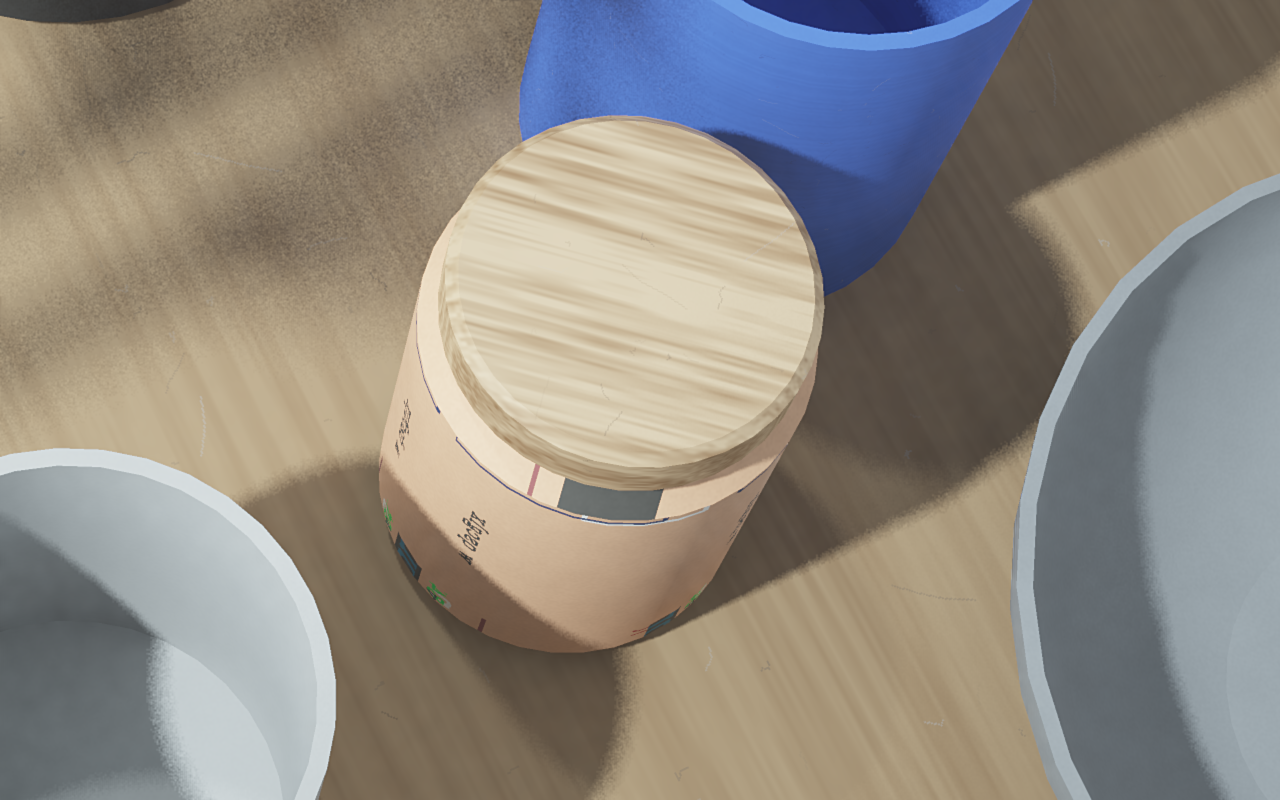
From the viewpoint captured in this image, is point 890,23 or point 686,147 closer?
point 686,147

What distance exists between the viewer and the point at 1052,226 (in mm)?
683

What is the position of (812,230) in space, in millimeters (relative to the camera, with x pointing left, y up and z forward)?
(-33, 32, 631)

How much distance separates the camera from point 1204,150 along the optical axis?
27.39 inches

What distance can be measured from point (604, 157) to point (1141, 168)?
0.561 ft

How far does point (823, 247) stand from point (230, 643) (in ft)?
0.45

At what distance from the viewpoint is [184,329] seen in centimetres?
64.4

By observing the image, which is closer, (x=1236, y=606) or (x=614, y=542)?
(x=614, y=542)

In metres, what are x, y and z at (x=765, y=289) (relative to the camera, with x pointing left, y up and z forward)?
(-0.021, 0.018, 0.557)

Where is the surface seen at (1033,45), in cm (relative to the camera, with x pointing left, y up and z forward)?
(-8.2, 7.4, 69.9)

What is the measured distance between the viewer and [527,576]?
1.937 feet

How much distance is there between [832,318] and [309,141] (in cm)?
11.0

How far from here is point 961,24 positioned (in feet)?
1.86

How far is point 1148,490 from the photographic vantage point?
0.65 meters

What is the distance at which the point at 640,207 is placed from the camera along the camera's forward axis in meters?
0.56

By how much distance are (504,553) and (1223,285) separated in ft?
0.52

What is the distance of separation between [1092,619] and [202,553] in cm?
17.5

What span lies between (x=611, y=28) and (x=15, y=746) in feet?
0.55

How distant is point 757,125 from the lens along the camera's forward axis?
590 millimetres

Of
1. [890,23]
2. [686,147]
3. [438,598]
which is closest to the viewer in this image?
[686,147]

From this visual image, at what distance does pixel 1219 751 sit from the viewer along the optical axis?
0.64m

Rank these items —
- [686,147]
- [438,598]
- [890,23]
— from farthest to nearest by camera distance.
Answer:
[890,23] > [438,598] > [686,147]
